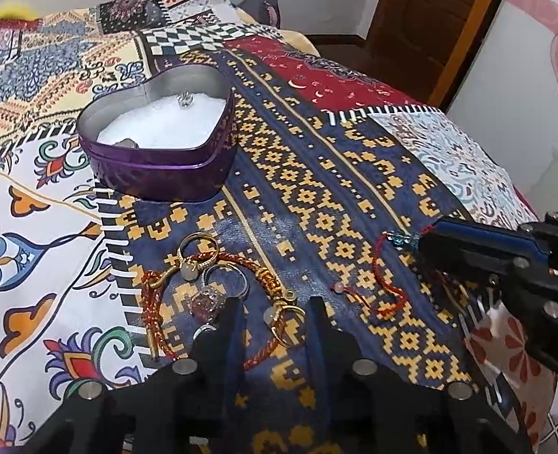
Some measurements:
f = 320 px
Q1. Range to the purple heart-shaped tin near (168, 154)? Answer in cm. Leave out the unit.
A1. 13.8

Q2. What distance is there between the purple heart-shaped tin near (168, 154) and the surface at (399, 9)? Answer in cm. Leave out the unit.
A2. 204.9

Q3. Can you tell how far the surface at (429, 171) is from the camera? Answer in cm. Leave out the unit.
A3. 19.0

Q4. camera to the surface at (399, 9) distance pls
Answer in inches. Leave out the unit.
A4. 59.2

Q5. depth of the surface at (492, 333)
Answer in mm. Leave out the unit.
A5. 130

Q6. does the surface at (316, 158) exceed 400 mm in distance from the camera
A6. No

